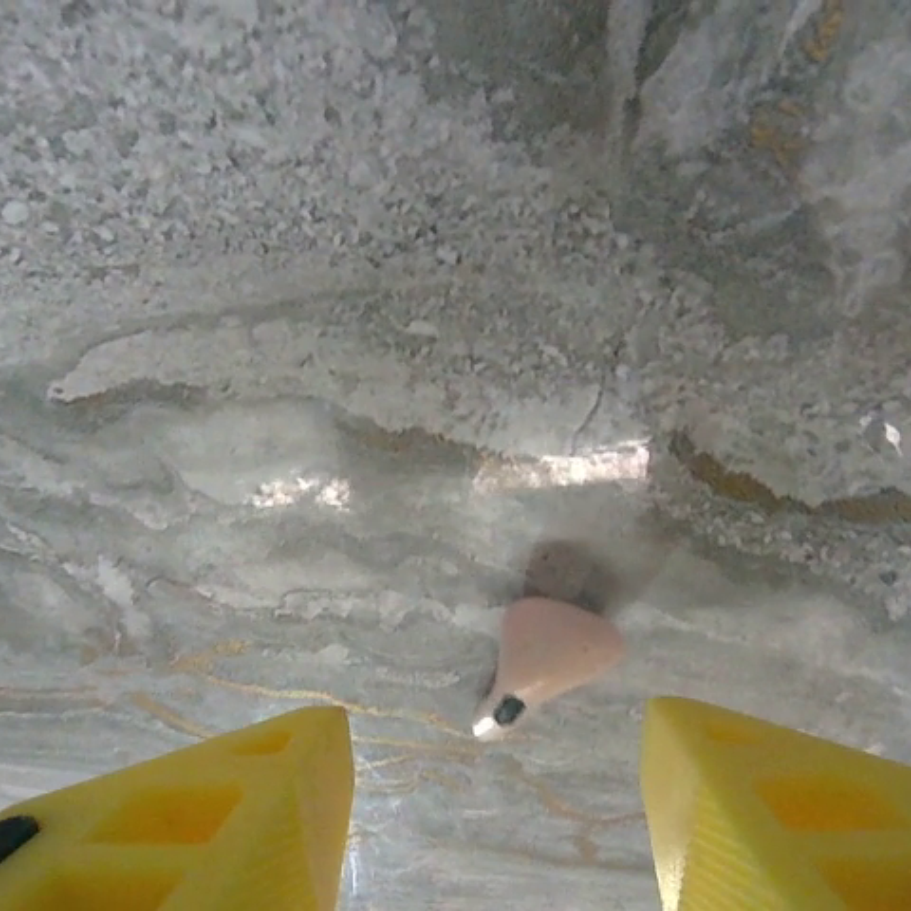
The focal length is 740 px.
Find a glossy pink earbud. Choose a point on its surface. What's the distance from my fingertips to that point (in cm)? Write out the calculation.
Where the fingertips would meet: pixel (496, 737), depth ≈ 9.3 cm
Glossy pink earbud: pixel (558, 646), depth ≈ 10.5 cm
Forward = object depth - fingertip depth = 10.5 - 9.3 = 1.2 cm
Right of the fingertips ≈ 0.9 cm
Down from the fingertips ≈ -0.9 cm
Straight-line distance = √(forward² + right² + down²) = √(1.2² + 0.9² + (-0.9)²) = 1.7 cm
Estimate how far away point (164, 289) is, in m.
0.087
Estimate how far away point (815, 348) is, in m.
0.081
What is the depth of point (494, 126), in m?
0.073
